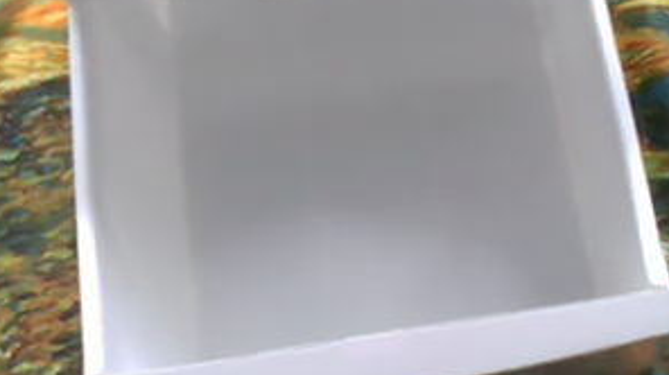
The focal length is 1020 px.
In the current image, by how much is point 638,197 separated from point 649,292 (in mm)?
27

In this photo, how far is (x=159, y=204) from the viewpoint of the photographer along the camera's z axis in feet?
1.177

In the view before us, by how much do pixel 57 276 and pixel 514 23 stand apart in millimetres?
194

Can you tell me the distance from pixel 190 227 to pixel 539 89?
138mm

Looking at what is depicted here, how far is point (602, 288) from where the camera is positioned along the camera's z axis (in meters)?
0.326

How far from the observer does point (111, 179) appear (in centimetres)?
31.1

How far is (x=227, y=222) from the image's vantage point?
376mm

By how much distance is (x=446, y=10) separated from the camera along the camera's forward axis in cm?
39.2

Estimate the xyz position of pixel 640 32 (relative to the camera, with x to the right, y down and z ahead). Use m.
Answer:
(0.114, -0.058, 0.376)

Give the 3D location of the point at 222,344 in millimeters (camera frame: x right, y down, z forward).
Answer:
(-39, 55, 359)

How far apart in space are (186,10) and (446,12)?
3.99 inches

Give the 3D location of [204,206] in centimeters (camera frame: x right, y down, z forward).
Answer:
(-4.7, 0.7, 37.9)

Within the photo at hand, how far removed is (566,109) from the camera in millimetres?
359

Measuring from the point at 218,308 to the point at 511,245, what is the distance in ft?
0.350

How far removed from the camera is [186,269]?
0.369 m

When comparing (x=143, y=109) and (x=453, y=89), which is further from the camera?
(x=453, y=89)

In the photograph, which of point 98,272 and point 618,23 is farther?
point 618,23

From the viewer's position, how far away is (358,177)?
375 mm

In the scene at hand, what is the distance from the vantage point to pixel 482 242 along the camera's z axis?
14.15 inches

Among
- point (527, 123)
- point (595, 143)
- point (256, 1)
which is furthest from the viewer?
point (256, 1)

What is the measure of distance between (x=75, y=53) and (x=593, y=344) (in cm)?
16.8

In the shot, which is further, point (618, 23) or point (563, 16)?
point (618, 23)

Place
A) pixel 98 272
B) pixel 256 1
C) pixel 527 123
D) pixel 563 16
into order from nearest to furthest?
pixel 98 272 → pixel 563 16 → pixel 527 123 → pixel 256 1
